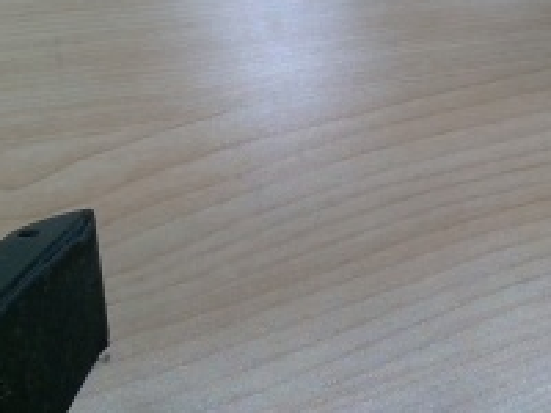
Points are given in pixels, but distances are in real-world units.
The distance from pixel (513,128) to pixel (161,392) is twelve centimetres.
The vector from pixel (128,199) to pixel (177,128) has a length of three centimetres.
Pixel (161,392) lies at roughly twelve centimetres from the camera.
Of pixel (508,227) and pixel (513,128), the camera is farther from pixel (513,128).
